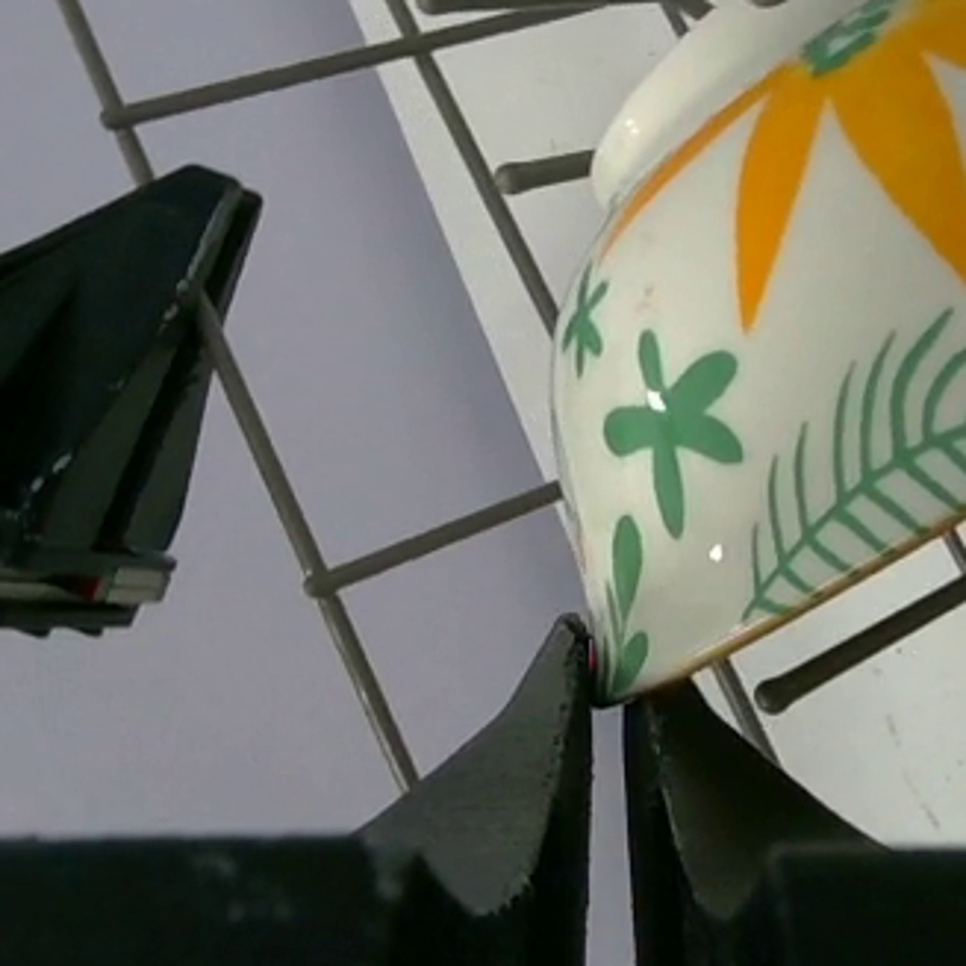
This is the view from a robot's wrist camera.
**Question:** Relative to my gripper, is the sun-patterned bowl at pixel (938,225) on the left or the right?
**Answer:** right

